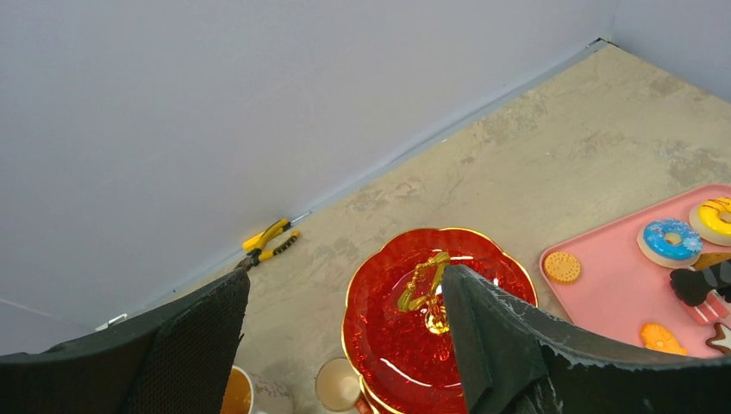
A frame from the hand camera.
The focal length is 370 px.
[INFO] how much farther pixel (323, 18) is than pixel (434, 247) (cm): 16.4
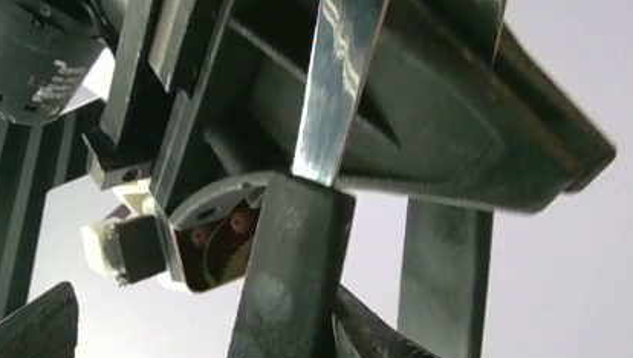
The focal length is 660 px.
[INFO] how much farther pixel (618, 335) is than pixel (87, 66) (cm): 40.2
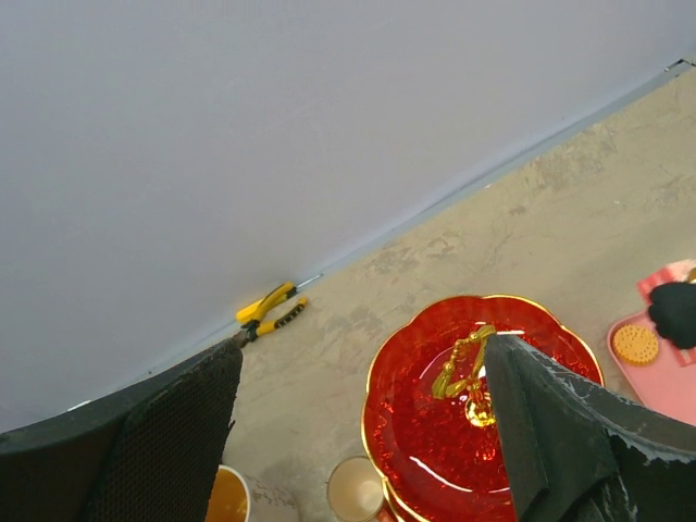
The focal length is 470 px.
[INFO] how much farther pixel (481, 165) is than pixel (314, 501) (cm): 19.1
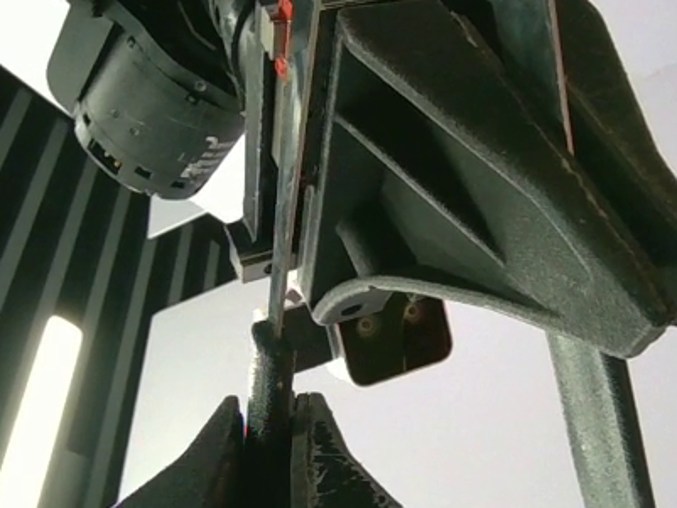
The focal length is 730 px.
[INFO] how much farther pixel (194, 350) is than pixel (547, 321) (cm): 87.0
